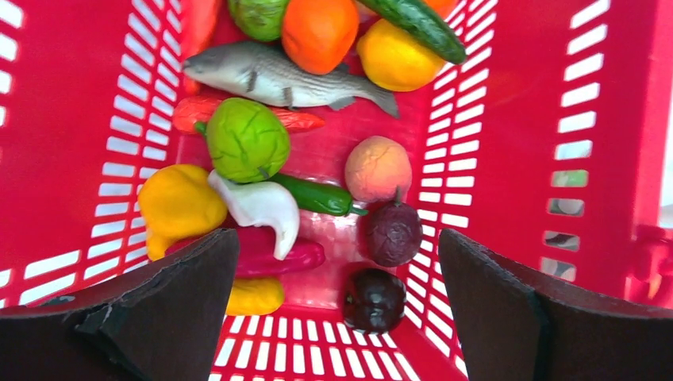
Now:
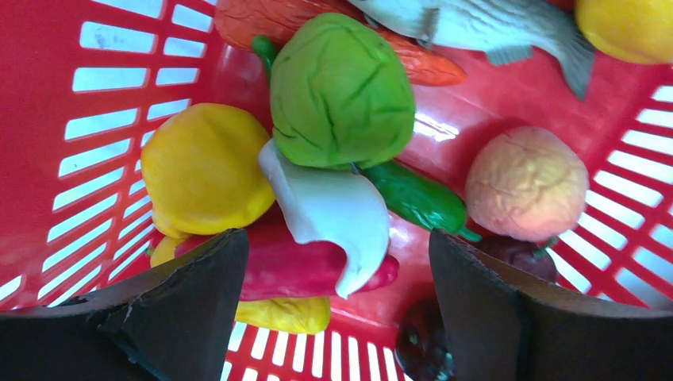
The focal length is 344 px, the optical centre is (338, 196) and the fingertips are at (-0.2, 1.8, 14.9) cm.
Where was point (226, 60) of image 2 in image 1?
[182, 144]
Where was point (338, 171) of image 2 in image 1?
[258, 181]
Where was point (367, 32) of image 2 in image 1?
[249, 101]
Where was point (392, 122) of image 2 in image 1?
[270, 136]
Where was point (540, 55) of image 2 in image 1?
[360, 100]
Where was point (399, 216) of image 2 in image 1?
[313, 212]
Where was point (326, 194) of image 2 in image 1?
[253, 193]
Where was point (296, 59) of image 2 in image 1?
[214, 119]
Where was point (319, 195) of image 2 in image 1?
[249, 195]
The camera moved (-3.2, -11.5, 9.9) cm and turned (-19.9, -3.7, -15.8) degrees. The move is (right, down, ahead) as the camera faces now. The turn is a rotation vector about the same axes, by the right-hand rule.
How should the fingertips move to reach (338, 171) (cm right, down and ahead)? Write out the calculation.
Match in image 1: (258, 181)
Lens distortion: small
Without the rotation = (258, 181) rotated by (19.9, 3.7, 15.8) degrees = (300, 36)
Disparity in y = 36 - 171 = -135 px
Pixels from centre = 36 - 196 = -160 px
Depth = (focal length × move down - pixels from centre × move ahead) / disparity = (344 × (-11.5) - (-160) × 9.9) / (-135) = (-3956 - (-1584)) / (-135) = -2372 / (-135) = 17.6 cm
Right of the camera = (x - centre x) × depth / focal length = (338 - 338) × 17.6 / 344 = 0.0 cm
Down from the camera = (y - centre y) × depth / focal length = (171 - 196) × 17.6 / 344 = -1.3 cm
From the fingertips = (right, down, depth) - fingertips = (0.0, -1.3, 17.6) - (-0.2, 1.8, 14.9) = (0.2, -3.1, 2.7) cm
Would the fingertips close on that exact spot? no
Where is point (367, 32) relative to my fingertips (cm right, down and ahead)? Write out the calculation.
Match in image 1: (249, 101)
Lens distortion: small
Without the rotation = (249, 101) rotated by (19.9, 3.7, 15.8) degrees = (310, -67)
Disparity in y = -67 - 32 = -99 px
Pixels from centre = -67 - 196 = -263 px
Depth = (focal length × move down - pixels from centre × move ahead) / disparity = (344 × (-11.5) - (-263) × 9.9) / (-99) = (-3956 - (-2603.7)) / (-99) = -1352.3 / (-99) = 13.7 cm
Right of the camera = (x - centre x) × depth / focal length = (367 - 338) × 13.7 / 344 = 1.2 cm
Down from the camera = (y - centre y) × depth / focal length = (32 - 196) × 13.7 / 344 = -6.5 cm
From the fingertips = (right, down, depth) - fingertips = (1.2, -6.5, 13.7) - (-0.2, 1.8, 14.9) = (1.4, -8.3, -1.2) cm
Would the fingertips close on that exact spot? no
